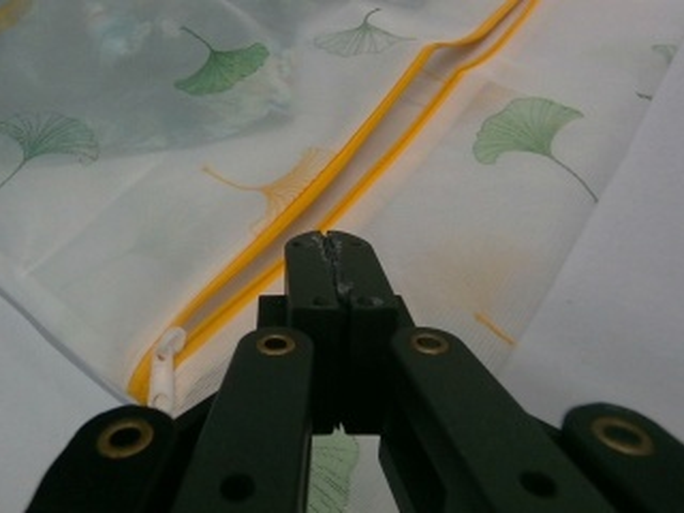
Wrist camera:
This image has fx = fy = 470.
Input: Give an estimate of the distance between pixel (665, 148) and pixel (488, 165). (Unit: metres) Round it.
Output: 0.08 metres.
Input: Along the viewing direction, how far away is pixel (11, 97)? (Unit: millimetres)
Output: 218 millimetres.
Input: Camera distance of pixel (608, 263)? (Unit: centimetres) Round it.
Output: 18 centimetres.
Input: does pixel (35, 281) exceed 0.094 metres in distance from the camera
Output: Yes.
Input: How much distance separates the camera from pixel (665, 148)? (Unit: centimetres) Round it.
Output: 21 centimetres.
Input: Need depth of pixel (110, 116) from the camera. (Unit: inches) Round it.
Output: 9 inches.
